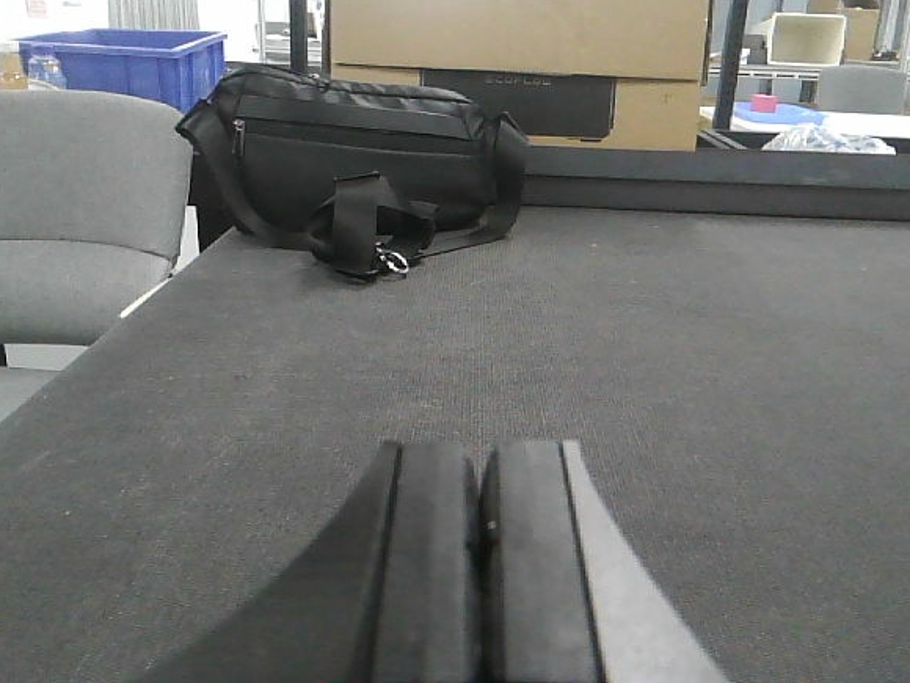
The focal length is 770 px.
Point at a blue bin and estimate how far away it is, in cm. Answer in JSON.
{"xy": [120, 65], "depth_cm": 147.1}
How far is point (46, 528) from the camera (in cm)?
35.2
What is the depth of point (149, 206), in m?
1.179
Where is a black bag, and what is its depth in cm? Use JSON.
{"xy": [350, 165], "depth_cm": 79.2}
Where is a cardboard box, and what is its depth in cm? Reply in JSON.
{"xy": [516, 38], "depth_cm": 91.7}
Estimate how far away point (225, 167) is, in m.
0.780
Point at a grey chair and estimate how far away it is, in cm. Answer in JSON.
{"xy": [68, 198], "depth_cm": 120.3}
